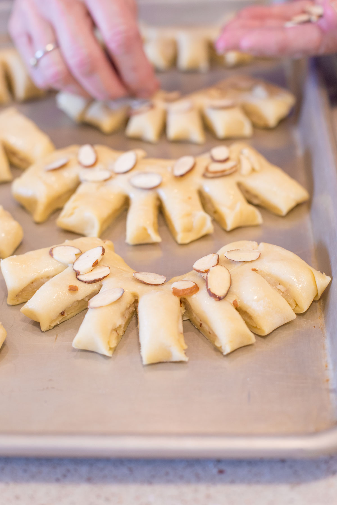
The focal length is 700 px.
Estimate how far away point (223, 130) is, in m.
0.445
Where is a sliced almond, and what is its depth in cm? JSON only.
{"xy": [105, 297], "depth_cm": 33.3}
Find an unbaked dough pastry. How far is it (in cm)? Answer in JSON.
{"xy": [160, 193], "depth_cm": 39.2}
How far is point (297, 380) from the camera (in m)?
0.316
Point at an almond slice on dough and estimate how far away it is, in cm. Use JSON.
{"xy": [242, 254], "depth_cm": 34.8}
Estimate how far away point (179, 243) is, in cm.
38.2
